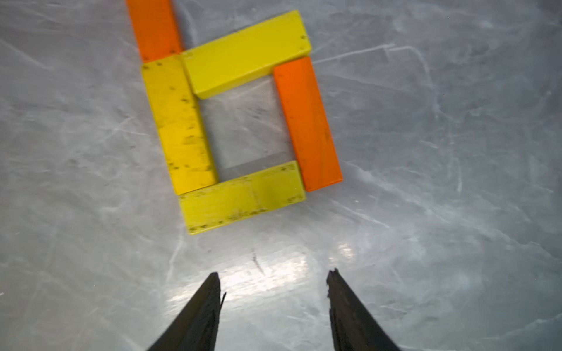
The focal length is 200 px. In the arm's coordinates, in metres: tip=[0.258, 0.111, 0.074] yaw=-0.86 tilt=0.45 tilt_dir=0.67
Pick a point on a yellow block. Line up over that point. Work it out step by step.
Yellow block: pixel (238, 57)
Where the gripper would land: (274, 237)
Offset right in the image ~ -0.027 m
Offset up in the image ~ 0.125 m
Image right, in the arm's axes = (cos(yaw), sin(yaw)) = (cos(-0.86), sin(-0.86)) = (0.652, -0.758)
Image up, in the arm's axes = (-sin(yaw), cos(yaw)) = (0.758, 0.652)
Move = offset right * image right + offset up * image up = -0.027 * (0.652, -0.758) + 0.125 * (0.758, 0.652) = (0.077, 0.102) m
Goal = tip + move = (0.258, 0.111) + (0.077, 0.102) = (0.335, 0.213) m
Distance to move = sqrt(0.077**2 + 0.102**2) = 0.128 m
Lined up already (within 0.02 m)? 0.128 >= 0.02, so no
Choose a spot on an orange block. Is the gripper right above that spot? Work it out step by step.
Orange block: pixel (295, 78)
Where the gripper would land: (274, 237)
Offset right in the image ~ 0.014 m
Offset up in the image ~ 0.113 m
Image right, in the arm's axes = (cos(yaw), sin(yaw)) = (cos(-0.86), sin(-0.86)) = (0.652, -0.758)
Image up, in the arm's axes = (-sin(yaw), cos(yaw)) = (0.758, 0.652)
Move = offset right * image right + offset up * image up = 0.014 * (0.652, -0.758) + 0.113 * (0.758, 0.652) = (0.095, 0.063) m
Goal = tip + move = (0.258, 0.111) + (0.095, 0.063) = (0.353, 0.174) m
Distance to move = sqrt(0.095**2 + 0.063**2) = 0.114 m
Lined up (within 0.02 m)? 0.114 >= 0.02, so no
